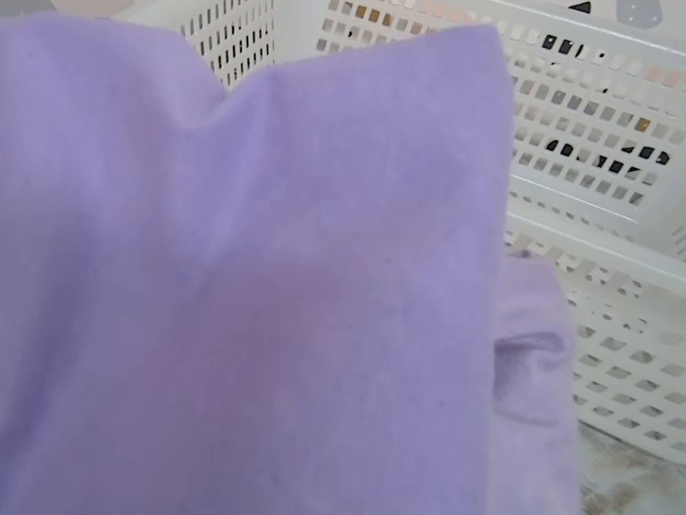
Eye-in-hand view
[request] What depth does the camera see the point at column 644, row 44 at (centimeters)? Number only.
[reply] 38.2
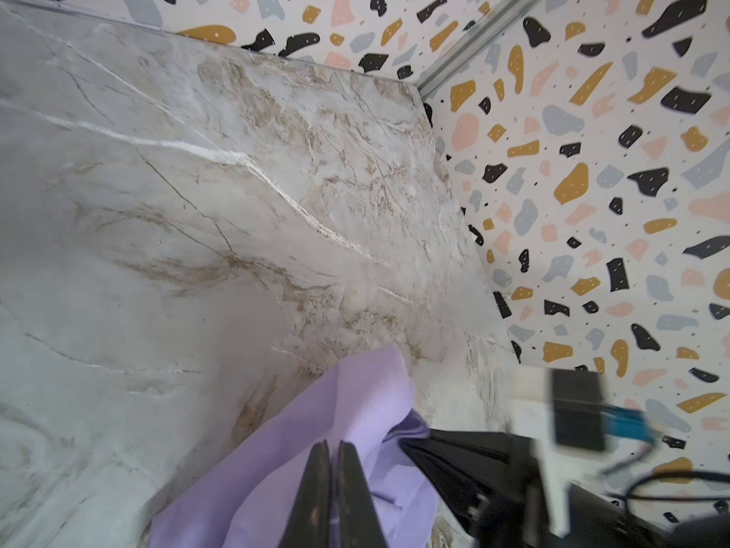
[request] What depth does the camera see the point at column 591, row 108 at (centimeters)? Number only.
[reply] 50.6
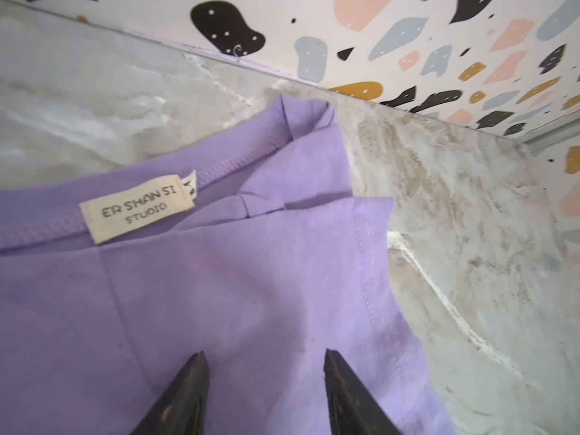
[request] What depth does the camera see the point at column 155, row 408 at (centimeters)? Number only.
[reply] 6.2
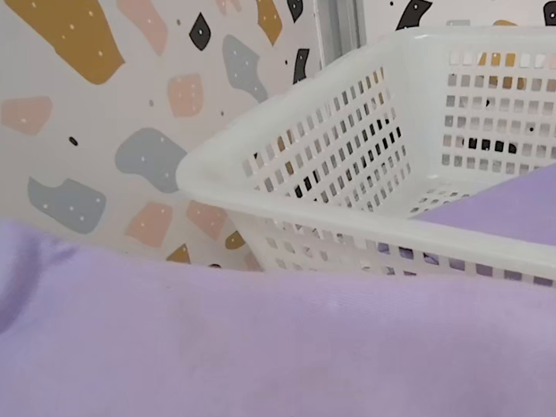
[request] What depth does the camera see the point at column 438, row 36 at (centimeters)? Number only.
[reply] 38.8
